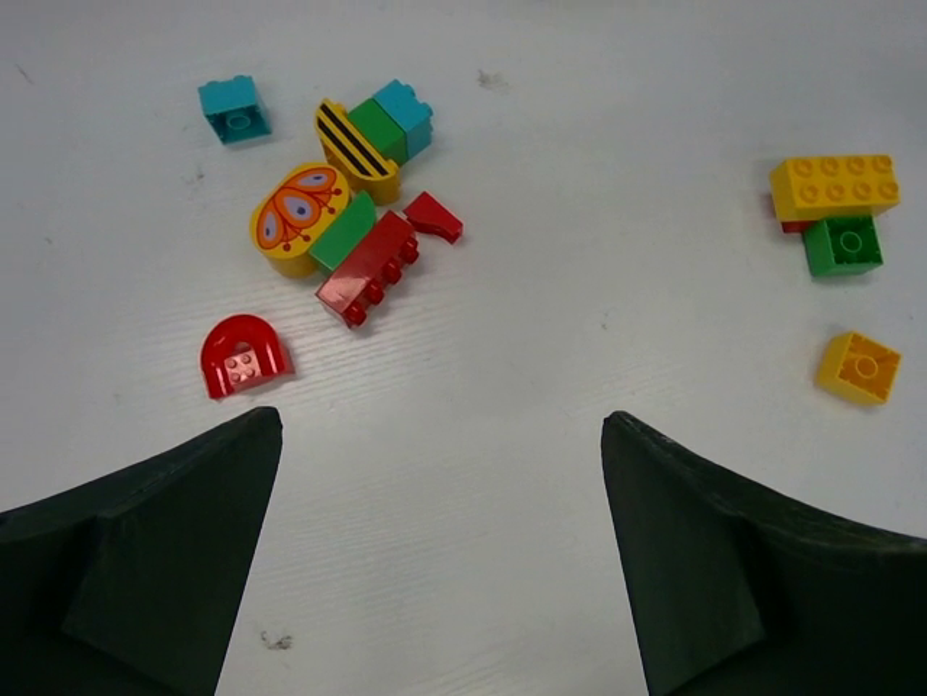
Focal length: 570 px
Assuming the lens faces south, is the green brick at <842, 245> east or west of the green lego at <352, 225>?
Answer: West.
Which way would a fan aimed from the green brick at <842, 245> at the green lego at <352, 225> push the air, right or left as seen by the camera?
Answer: Left.
